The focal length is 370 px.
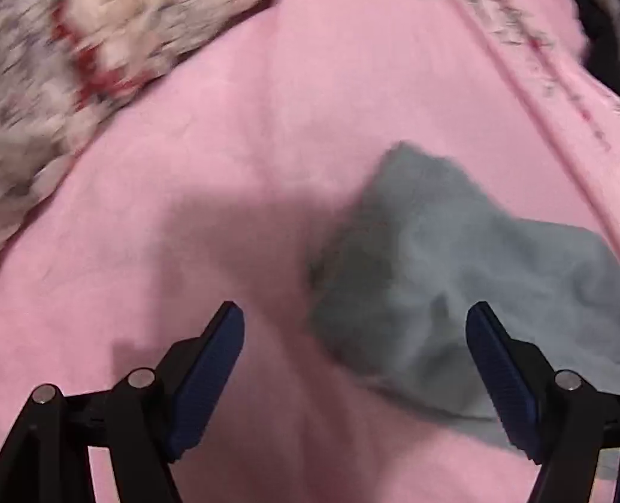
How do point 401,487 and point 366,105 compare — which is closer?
point 401,487

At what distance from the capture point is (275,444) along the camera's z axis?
0.426 ft

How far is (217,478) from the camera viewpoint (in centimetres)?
11.8

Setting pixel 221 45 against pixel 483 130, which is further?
pixel 483 130

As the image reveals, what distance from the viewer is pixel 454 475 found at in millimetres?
138

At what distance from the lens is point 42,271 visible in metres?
0.13

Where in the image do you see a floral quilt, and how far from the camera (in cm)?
[70, 3], 9.4 cm

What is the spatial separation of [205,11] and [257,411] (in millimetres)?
196

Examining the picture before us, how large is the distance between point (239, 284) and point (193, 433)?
0.09 metres

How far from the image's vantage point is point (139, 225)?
152mm

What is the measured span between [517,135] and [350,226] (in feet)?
0.54

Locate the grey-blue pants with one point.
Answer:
(449, 273)

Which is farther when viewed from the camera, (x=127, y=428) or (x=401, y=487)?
(x=401, y=487)

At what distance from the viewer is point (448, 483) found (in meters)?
0.14

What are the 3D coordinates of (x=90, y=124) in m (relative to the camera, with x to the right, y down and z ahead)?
(-0.106, -0.056, 0.145)

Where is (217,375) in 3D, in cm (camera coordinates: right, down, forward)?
(-2.6, 3.4, 9.5)

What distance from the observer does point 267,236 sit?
167mm

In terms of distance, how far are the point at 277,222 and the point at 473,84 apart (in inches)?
7.56

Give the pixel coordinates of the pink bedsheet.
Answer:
(262, 117)

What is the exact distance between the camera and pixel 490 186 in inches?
8.28
